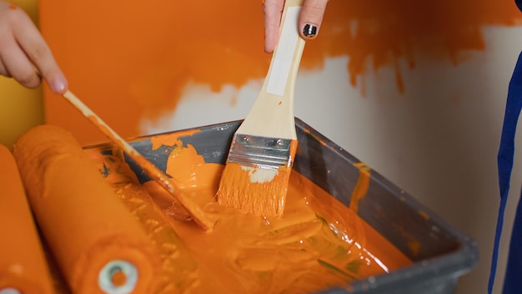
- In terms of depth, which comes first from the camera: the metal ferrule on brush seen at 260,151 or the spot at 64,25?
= metal ferrule on brush seen at 260,151
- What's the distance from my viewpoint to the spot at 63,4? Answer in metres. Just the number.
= 0.921
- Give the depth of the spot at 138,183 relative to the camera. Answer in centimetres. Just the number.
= 76.1
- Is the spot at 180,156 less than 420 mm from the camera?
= no
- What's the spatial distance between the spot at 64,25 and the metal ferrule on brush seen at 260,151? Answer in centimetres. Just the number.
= 30.2
